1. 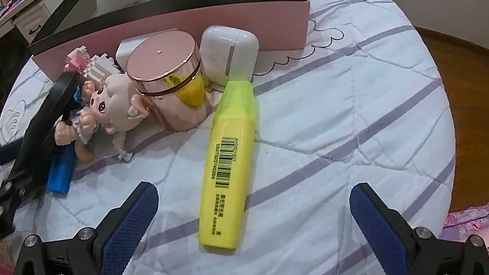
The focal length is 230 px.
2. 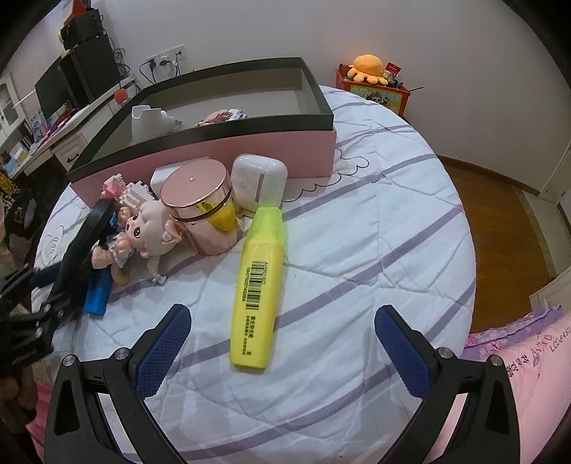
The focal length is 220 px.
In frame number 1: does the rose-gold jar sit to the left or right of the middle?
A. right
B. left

B

